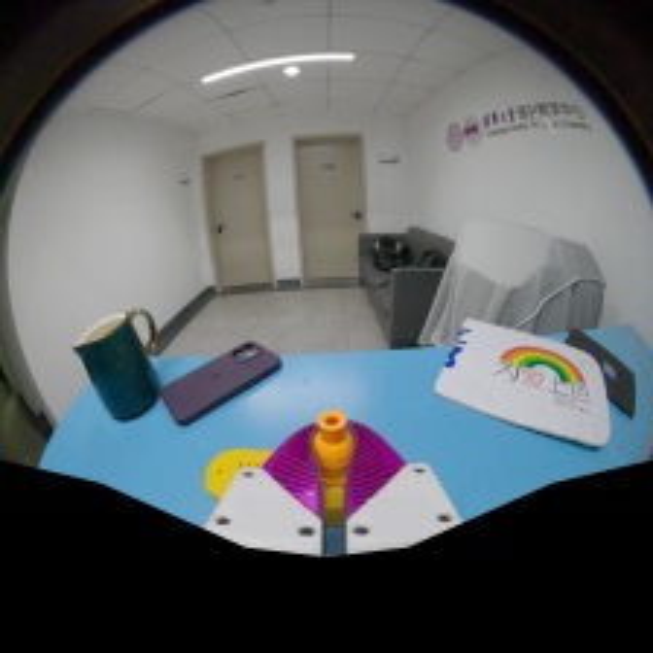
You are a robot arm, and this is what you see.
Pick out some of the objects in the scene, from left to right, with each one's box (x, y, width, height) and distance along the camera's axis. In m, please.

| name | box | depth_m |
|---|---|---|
| purple smartphone | [160, 341, 120, 85] | 0.270 |
| yellow plastic object | [204, 449, 67, 49] | 0.160 |
| beige door | [207, 146, 67, 143] | 2.938 |
| beige door | [294, 137, 73, 143] | 3.002 |
| yellow plastic object | [315, 411, 38, 79] | 0.123 |
| yellow plastic object | [324, 487, 20, 38] | 0.137 |
| gray sofa | [359, 227, 96, 123] | 1.551 |
| black bag | [373, 236, 38, 35] | 2.388 |
| black bag | [414, 251, 35, 17] | 1.912 |

